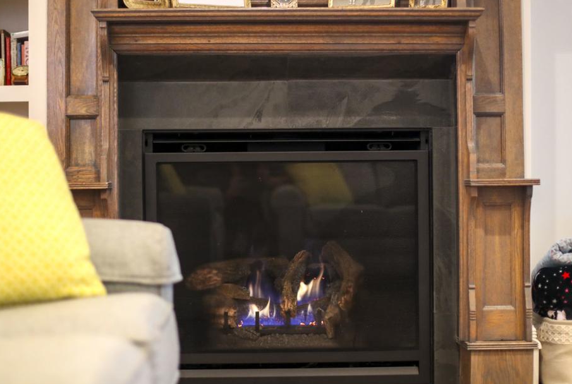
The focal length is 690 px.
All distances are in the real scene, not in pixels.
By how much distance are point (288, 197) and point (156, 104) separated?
53cm

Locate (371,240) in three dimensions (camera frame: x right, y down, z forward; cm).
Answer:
(29, 16, 235)

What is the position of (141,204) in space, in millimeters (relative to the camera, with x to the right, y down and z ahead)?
(-476, 41, 2286)

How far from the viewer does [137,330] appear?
0.96m

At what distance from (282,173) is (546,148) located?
1.02 metres

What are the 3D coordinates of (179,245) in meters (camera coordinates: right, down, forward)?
(-0.36, 0.18, 2.32)

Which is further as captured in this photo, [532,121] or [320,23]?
[532,121]

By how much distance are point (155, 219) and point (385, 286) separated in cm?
81

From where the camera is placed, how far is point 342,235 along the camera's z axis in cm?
235

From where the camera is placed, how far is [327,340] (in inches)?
93.2

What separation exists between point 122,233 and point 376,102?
124cm

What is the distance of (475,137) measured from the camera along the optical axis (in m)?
2.27

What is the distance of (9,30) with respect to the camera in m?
2.47

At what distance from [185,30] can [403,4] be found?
2.39ft

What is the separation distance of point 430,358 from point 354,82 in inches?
37.6

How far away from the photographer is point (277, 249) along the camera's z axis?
2.34 m

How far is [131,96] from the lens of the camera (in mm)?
2265

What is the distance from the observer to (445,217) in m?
2.31

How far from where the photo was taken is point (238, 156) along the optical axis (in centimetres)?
229
